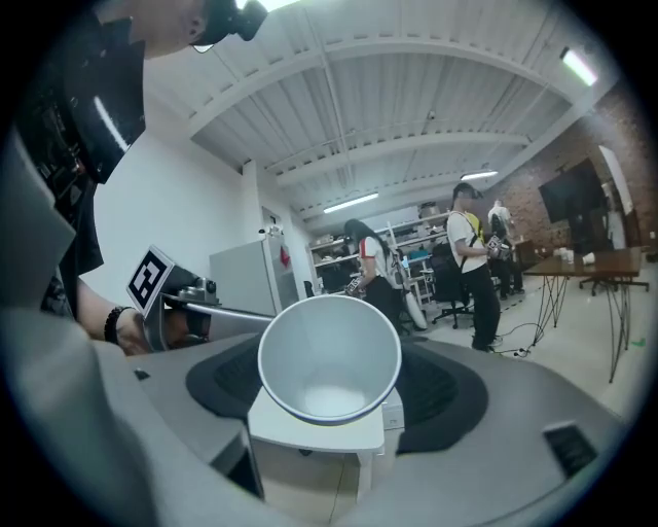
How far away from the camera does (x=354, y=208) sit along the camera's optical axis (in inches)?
153.51

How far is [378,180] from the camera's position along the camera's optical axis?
10.326 ft

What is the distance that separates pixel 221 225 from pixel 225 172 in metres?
0.744

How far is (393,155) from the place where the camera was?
92.74 inches

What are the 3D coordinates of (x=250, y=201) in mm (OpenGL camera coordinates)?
(-977, 746, -1761)

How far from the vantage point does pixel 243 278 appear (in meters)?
1.045

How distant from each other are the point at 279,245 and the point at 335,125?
1694mm

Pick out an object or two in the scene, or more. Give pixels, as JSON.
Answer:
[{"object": "cup", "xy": [330, 383]}]

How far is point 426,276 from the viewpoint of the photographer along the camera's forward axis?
2946mm

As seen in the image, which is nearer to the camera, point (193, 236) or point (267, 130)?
point (193, 236)

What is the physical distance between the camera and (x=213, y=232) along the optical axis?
1270 mm

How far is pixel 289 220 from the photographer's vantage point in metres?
2.576

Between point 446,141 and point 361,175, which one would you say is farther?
point 361,175

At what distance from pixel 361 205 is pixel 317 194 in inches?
49.30

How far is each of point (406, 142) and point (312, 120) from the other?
1472 millimetres

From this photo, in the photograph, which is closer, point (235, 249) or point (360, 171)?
point (235, 249)

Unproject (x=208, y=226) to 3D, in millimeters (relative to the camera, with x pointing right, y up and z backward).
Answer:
(-1117, 314, -1219)

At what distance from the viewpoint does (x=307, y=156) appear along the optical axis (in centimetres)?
209.1
